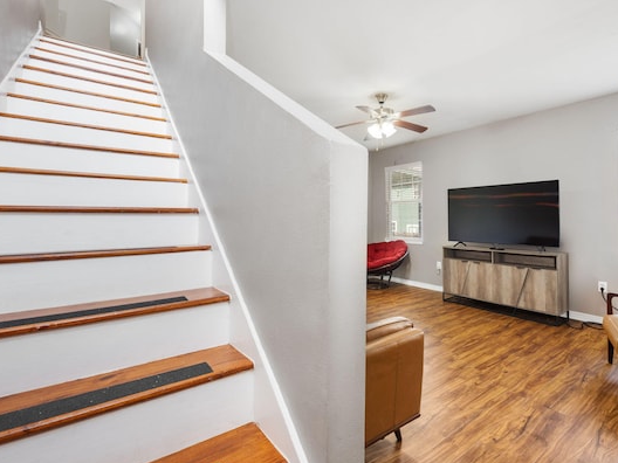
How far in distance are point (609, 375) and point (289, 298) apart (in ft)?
9.85

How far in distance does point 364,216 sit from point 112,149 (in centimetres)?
167

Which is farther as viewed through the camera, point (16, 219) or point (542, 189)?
point (542, 189)

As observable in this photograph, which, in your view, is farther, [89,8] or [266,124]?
[89,8]

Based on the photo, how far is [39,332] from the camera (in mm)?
987

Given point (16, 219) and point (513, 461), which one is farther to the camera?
point (513, 461)

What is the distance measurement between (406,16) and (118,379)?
2748 millimetres

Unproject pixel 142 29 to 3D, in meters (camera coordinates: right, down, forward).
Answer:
(-2.13, -2.58, 4.03)

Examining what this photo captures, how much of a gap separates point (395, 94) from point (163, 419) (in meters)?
3.75

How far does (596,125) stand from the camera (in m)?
3.66

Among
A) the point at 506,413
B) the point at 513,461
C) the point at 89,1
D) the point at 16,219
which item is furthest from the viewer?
the point at 89,1

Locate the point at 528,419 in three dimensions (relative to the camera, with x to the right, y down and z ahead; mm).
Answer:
(1361, 1163, 1947)

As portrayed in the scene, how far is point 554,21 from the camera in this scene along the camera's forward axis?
2285mm

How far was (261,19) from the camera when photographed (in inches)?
94.0

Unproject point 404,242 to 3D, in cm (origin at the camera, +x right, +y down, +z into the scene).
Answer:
(178, 20, 585)

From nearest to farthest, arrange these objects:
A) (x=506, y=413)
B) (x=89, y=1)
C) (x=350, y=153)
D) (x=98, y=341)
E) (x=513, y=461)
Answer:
1. (x=350, y=153)
2. (x=98, y=341)
3. (x=513, y=461)
4. (x=506, y=413)
5. (x=89, y=1)

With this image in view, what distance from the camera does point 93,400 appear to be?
92 cm

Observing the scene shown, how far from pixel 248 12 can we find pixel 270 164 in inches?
73.9

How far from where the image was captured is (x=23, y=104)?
1.93m

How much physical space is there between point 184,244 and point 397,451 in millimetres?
1598

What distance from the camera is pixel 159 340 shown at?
3.92 feet

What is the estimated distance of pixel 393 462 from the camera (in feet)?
5.30

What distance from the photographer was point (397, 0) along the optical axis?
83.5 inches
